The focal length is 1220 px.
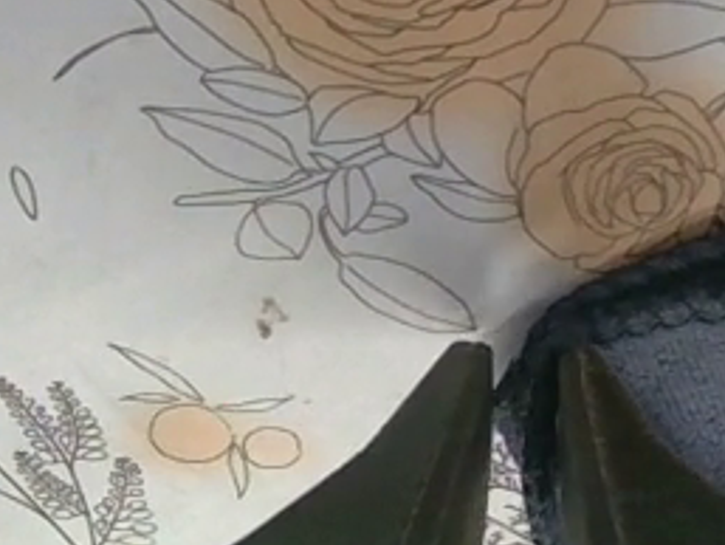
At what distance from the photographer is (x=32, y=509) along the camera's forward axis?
0.176 meters

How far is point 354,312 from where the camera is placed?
15.4 cm

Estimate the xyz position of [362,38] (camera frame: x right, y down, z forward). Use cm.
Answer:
(0.0, -2.5, 12.8)

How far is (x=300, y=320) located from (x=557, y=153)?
0.039 m

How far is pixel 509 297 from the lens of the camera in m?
0.153

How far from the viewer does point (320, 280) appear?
0.492 ft

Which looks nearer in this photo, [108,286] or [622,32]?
[622,32]

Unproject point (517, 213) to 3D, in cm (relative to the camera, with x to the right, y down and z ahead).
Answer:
(1.9, -0.7, 14.4)

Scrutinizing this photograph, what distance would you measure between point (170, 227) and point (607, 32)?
5.4cm

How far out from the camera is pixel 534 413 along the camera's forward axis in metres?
0.161

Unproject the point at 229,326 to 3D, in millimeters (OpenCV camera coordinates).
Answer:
(-16, 6, 154)

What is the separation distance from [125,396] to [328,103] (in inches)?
2.02

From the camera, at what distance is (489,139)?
5.40 inches

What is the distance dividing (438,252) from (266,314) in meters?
0.023

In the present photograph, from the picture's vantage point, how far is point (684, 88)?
0.133 meters

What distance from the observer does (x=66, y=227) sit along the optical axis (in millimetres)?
143

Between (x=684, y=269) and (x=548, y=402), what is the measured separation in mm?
26

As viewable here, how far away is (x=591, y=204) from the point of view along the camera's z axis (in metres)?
0.144

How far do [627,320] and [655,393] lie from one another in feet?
0.046
